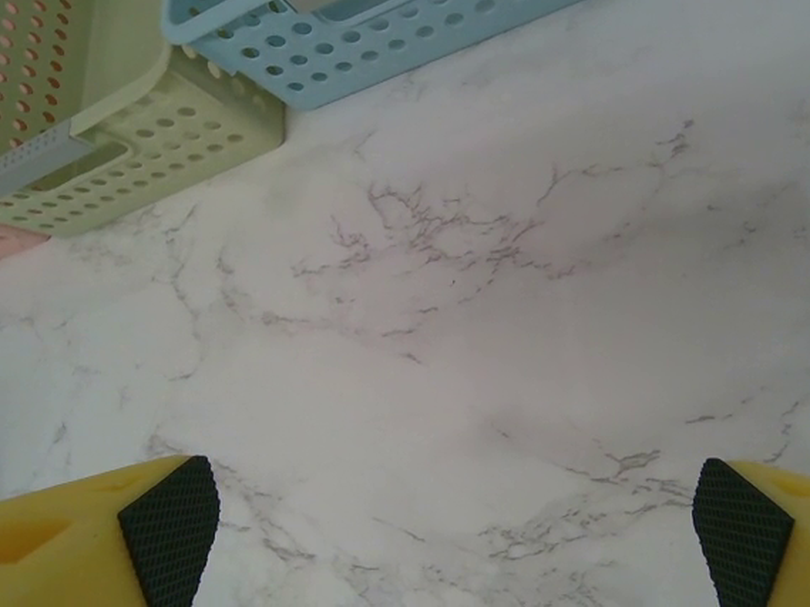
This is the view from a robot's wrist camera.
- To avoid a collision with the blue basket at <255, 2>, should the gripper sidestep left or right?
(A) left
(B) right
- (B) right
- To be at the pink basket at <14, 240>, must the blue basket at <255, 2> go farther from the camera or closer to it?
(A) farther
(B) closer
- (A) farther
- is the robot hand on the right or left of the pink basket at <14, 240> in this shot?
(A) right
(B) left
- (A) right
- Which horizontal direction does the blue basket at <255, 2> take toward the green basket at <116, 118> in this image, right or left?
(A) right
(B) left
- (B) left
